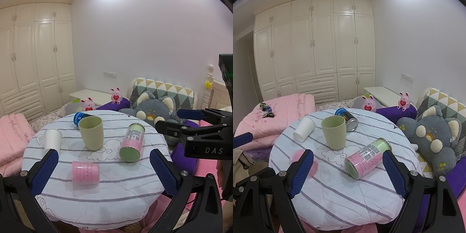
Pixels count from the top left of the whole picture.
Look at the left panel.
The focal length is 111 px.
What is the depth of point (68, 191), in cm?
23.3
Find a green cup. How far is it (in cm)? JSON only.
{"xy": [91, 133], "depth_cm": 32.7}
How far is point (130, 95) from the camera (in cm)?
117.4
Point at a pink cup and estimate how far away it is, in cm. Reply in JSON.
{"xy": [85, 172], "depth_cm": 23.7}
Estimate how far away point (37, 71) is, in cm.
157.5
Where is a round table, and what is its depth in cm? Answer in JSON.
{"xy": [106, 197], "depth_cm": 21.8}
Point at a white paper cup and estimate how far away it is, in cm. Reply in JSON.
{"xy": [52, 139], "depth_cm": 34.4}
